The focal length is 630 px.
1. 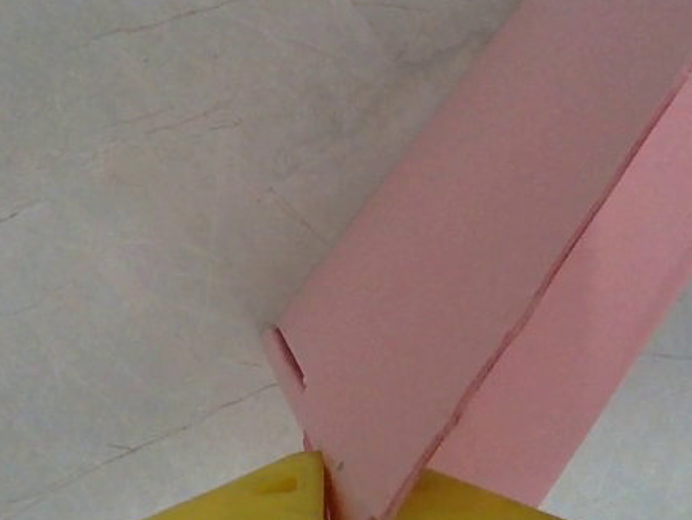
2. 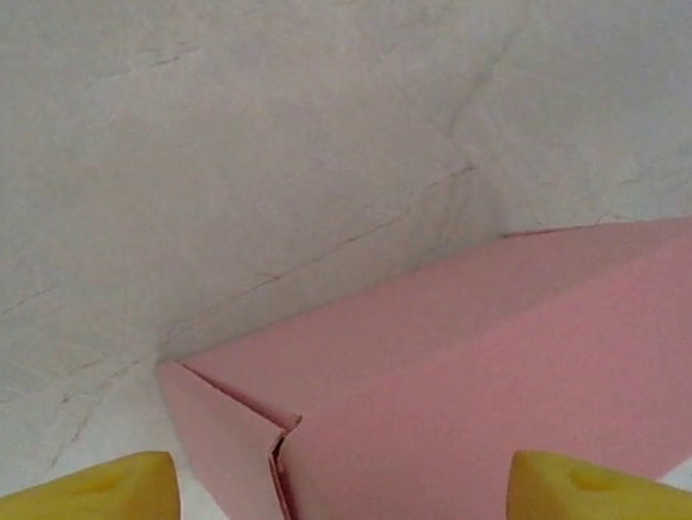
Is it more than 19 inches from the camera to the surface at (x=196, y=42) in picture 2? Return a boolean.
False
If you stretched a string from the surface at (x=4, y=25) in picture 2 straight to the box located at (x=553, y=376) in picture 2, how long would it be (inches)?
7.0
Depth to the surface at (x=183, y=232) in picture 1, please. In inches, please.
7.7
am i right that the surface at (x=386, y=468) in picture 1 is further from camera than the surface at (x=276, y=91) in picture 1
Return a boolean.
False
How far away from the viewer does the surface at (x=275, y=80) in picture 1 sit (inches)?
7.8
